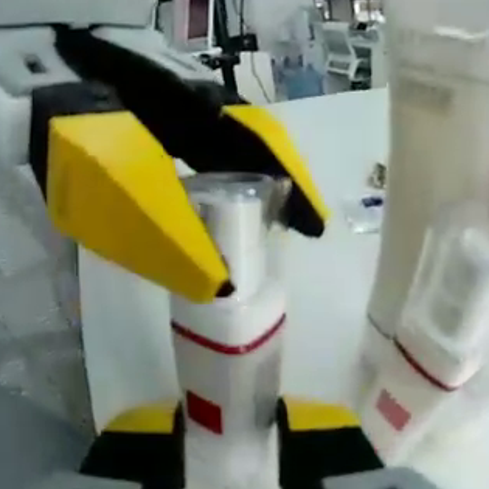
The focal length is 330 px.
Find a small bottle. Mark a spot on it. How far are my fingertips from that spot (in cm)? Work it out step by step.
Where the fingertips would meet: pixel (261, 385), depth ~ 12.8 cm
Small bottle: pixel (225, 339), depth ~ 8.0 cm
Ahead = object depth - fingertip depth = 8.0 - 12.8 = -4.8 cm
Right of the fingertips ~ -1.3 cm
Down from the fingertips ~ -3.3 cm
Distance = sqrt(ahead**2 + right**2 + down**2) = sqrt((-4.8)**2 + (-1.3)**2 + (-3.3)**2) = 6.0 cm
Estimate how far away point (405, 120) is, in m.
0.09
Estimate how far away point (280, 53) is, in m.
3.79
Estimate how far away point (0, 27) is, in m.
0.08
